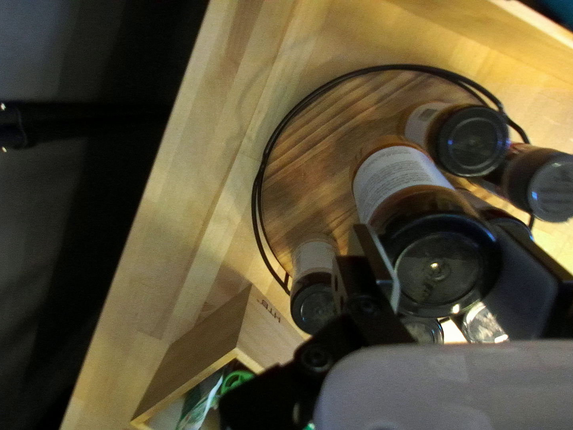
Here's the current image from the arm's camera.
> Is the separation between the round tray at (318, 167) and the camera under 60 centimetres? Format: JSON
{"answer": true}
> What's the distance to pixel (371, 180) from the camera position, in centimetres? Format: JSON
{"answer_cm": 20}
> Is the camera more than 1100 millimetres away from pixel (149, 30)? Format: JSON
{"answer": false}
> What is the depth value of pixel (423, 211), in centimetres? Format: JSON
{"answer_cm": 16}
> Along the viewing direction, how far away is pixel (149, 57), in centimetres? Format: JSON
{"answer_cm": 68}
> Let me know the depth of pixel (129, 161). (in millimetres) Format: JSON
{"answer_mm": 758}
